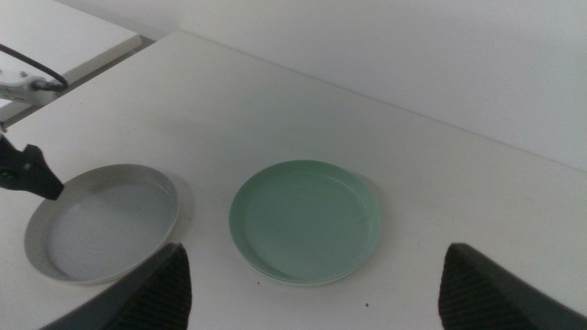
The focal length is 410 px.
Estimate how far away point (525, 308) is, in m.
0.081
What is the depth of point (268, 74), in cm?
75.6
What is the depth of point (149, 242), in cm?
51.5
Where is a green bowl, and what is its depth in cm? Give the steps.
Location: (306, 218)
Opposite edges: (229, 222), (380, 222)
Size in pixels = 380 − 229 = 151 px
Real size ≈ 18.8 cm
Depth = focal length × real size / size in pixels = 410 × 18.8 / 151 = 51.0 cm
